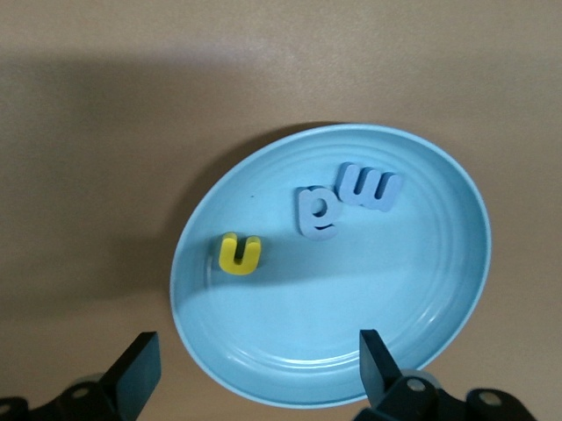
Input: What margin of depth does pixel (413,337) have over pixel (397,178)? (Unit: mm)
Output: 43
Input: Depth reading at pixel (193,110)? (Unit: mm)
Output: 178
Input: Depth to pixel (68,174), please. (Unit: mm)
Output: 180
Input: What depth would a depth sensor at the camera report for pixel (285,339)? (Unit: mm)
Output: 234
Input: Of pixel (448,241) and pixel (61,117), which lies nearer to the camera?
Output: pixel (61,117)
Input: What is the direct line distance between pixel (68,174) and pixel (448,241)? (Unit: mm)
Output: 229
